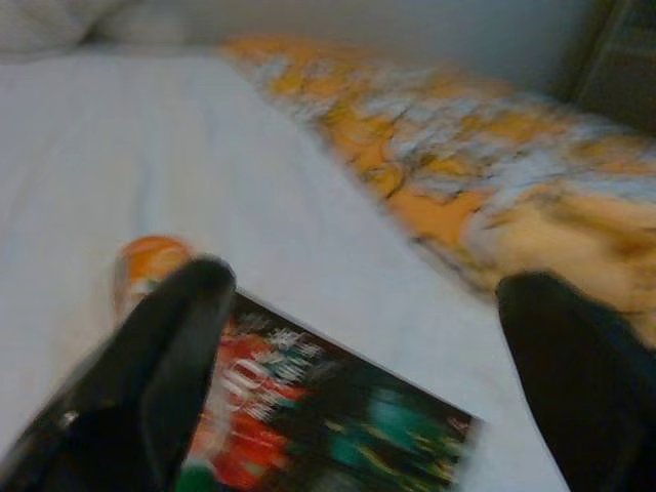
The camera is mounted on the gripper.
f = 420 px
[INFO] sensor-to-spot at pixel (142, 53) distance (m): 0.894
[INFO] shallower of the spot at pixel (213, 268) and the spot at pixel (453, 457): spot at pixel (213, 268)
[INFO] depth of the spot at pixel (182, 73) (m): 0.833
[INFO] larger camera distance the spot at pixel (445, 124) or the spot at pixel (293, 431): spot at pixel (445, 124)
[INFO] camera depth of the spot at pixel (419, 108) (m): 0.848
